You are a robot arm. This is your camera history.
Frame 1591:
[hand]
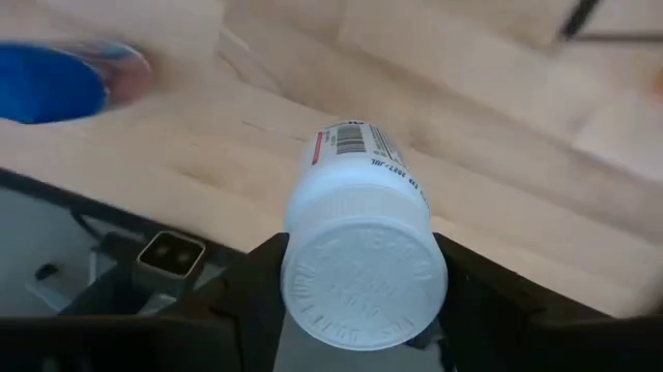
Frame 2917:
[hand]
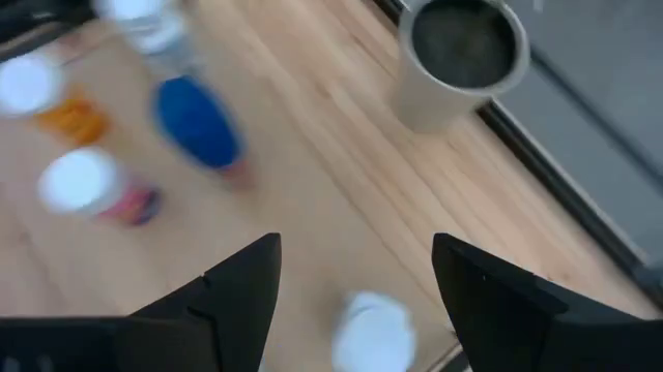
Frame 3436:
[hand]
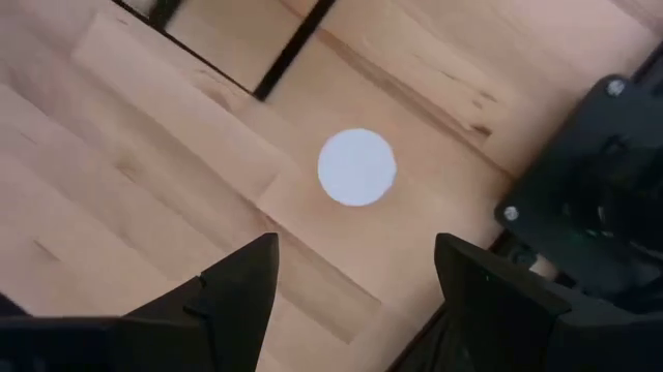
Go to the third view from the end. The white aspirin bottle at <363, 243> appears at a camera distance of 8.4 cm.
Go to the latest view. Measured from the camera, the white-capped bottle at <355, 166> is 19.3 cm away.
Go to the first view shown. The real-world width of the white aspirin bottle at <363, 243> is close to 3.8 cm.
